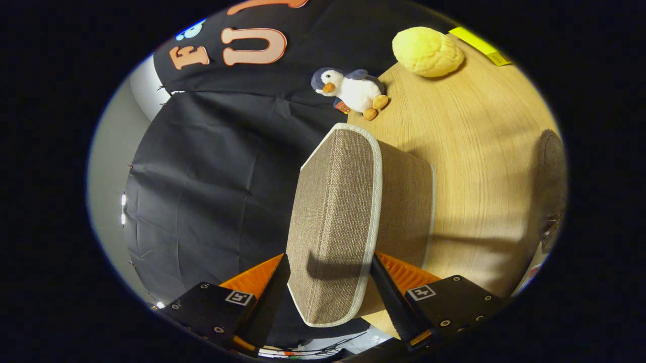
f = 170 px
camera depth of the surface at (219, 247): 69 centimetres.
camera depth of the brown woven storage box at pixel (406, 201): 20 centimetres.
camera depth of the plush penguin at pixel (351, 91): 39 centimetres.
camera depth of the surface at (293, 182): 86 centimetres.
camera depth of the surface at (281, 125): 85 centimetres.
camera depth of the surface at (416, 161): 22 centimetres.
